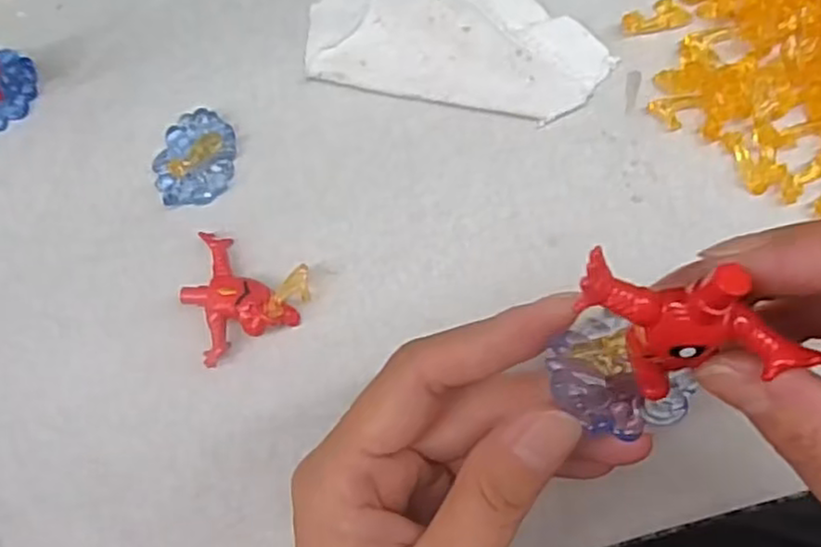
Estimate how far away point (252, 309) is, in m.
0.251
